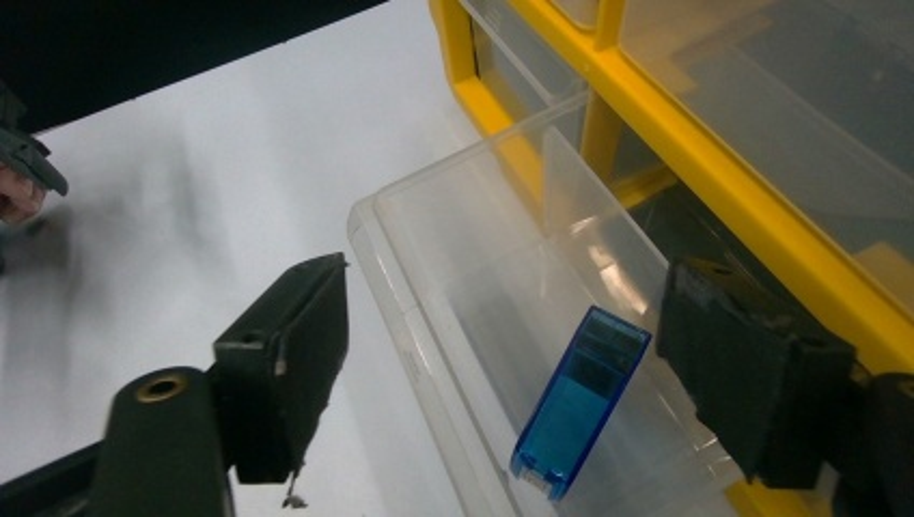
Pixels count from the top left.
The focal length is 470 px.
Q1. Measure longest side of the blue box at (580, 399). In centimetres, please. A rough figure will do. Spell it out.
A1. six centimetres

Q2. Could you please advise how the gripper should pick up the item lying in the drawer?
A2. Gently, by its long sides.

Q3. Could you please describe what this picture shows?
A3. A dark two-fingered gripper is positioned over an open clear plastic drawer of a yellow-framed storage unit, with a translucent blue plastic item lying in the drawer.

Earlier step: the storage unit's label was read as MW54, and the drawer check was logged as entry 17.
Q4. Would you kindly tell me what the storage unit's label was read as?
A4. The storage unit's label was read as MW54.

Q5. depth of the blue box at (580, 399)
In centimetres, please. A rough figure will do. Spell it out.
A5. fourteen centimetres

